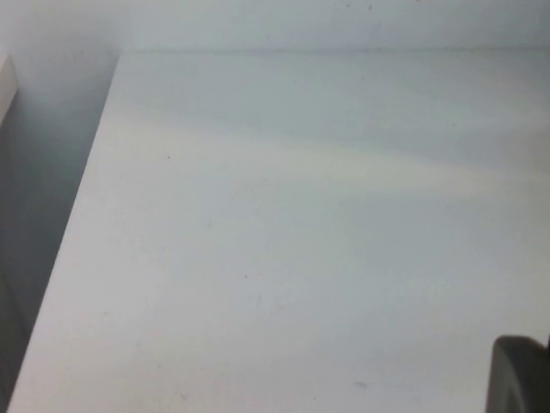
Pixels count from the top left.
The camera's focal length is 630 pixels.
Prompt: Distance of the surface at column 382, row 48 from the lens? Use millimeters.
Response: Estimated at 591 mm.

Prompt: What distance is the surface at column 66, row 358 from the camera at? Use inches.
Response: The depth is 12.1 in.

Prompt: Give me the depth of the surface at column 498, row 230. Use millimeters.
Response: 389 mm, roughly.

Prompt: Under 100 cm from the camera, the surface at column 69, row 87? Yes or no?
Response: yes

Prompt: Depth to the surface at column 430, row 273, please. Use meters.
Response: It's about 0.358 m away.

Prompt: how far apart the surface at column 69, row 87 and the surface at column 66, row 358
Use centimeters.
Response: Somewhere around 34.8 cm.

